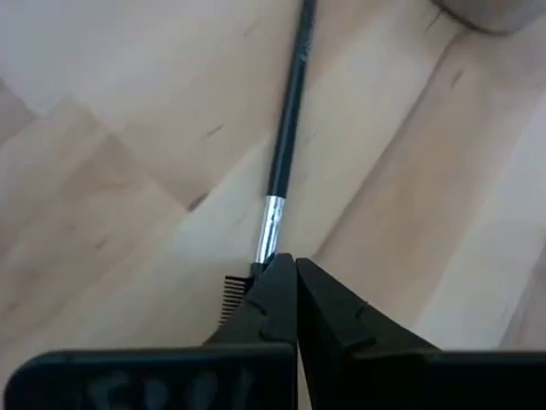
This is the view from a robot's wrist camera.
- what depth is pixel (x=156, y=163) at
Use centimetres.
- Approx. 10.2 cm
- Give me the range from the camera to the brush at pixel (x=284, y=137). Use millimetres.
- Approx. 120 mm
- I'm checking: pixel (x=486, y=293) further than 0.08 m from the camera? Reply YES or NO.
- YES
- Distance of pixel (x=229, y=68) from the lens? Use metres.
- Approx. 0.115 m
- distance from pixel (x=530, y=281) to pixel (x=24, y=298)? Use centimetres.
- Approx. 19.4 cm
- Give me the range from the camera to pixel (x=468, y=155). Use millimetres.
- Approx. 160 mm
